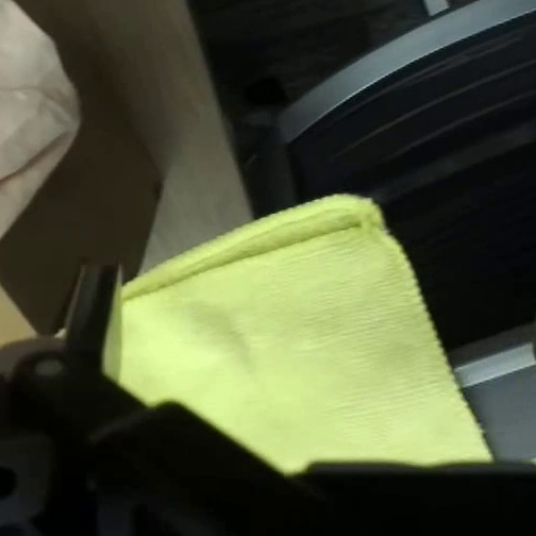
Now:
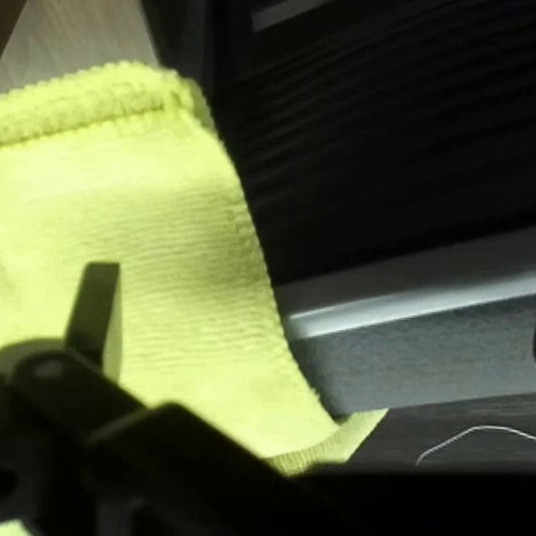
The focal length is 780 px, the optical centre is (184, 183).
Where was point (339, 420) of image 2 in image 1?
[498, 462]
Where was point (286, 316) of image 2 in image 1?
[455, 368]
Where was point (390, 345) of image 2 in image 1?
[532, 386]
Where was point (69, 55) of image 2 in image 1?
[186, 249]
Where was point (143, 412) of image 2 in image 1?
on the gripper
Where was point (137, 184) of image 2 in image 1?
[339, 281]
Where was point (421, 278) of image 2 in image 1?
out of view
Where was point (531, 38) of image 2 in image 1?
out of view
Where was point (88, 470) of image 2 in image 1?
on the gripper
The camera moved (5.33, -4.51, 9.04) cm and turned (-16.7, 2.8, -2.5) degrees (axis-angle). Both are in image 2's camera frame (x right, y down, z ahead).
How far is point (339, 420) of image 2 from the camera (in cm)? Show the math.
In image 1: (498, 462)
Lens distortion: small
With the camera's turn undone = (498, 462) rotated by (16.7, -2.8, 2.5) degrees = (431, 232)
Parallax in y = 232 - 420 = -188 px
Pixels from centre = 232 - 183 = 49 px
Depth = (focal length * move down - pixels from centre * move ahead) / parallax = (780 * (-4.51) - 49 * 9.04) / (-188) = (-3517.8 - 442.96) / (-188) = -3960.76 / (-188) = 21.1 cm
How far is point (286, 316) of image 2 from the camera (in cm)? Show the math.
In image 1: (455, 368)
Lens distortion: small
With the camera's turn undone = (455, 368) rotated by (16.7, -2.8, 2.5) degrees = (403, 147)
Parallax in y = 147 - 316 = -169 px
Pixels from centre = 147 - 183 = -36 px
Depth = (focal length * move down - pixels from centre * move ahead) / parallax = (780 * (-4.51) - (-36) * 9.04) / (-169) = (-3517.8 - (-325.44)) / (-169) = -3192.36 / (-169) = 18.9 cm
